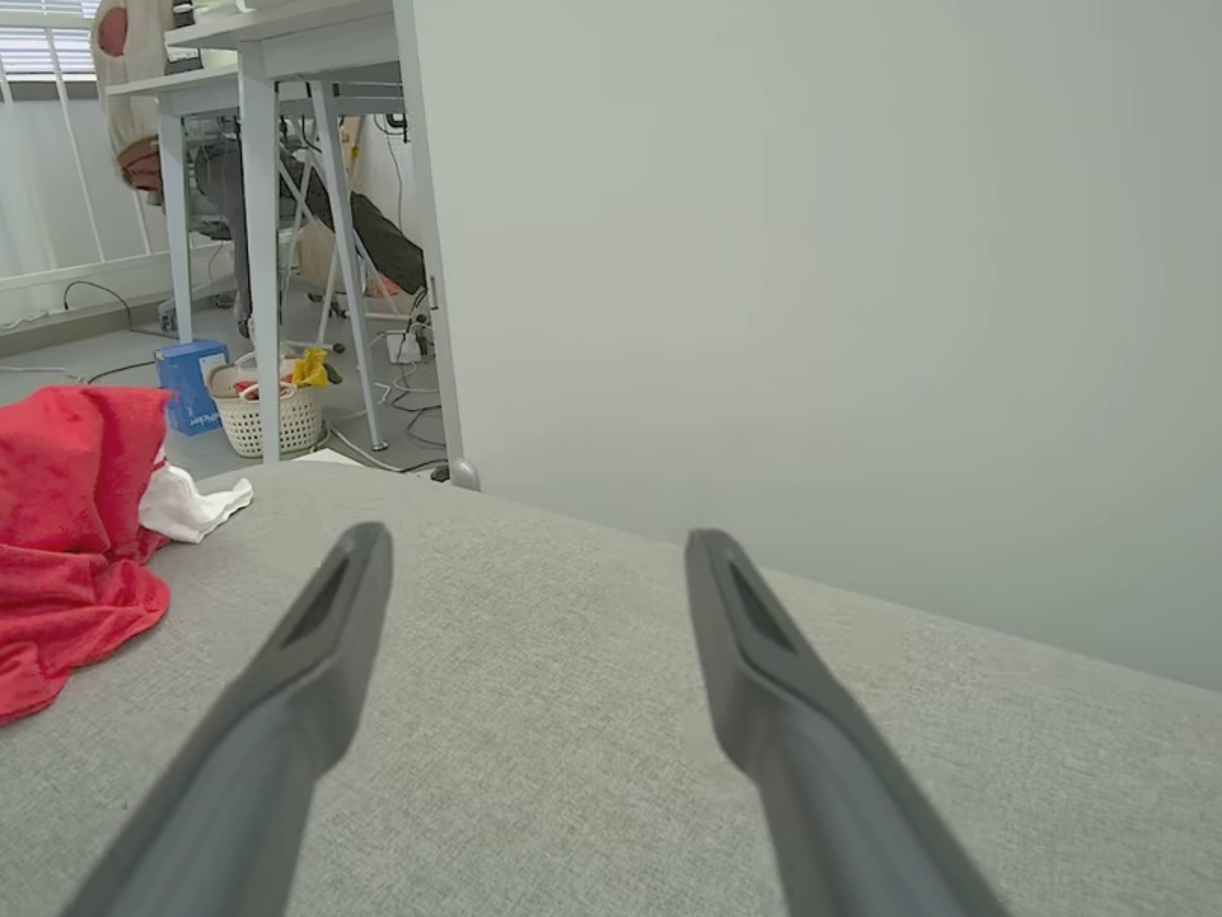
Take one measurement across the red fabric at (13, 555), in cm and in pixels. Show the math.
Real span ≈ 15.1 cm
Opposite edges: (13, 404), (13, 719)
Span in pixels = 719 − 404 = 315 px
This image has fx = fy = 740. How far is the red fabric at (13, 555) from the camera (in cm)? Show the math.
Depth = focal length × real span / span in pixels = 740 × 15.1 / 315 = 35.5 cm
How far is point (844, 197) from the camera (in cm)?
50.5
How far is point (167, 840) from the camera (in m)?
0.063
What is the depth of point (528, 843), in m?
0.246
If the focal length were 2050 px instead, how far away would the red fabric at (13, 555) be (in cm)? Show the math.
Depth = focal length × real span / span in pixels = 2050 × 15.1 / 315 = 98.3 cm
